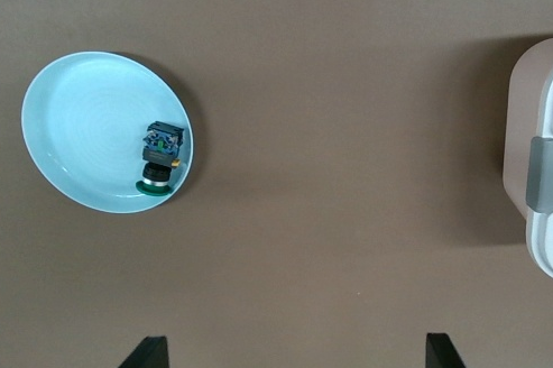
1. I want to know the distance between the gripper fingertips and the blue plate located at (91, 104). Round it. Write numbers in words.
Forty-three centimetres
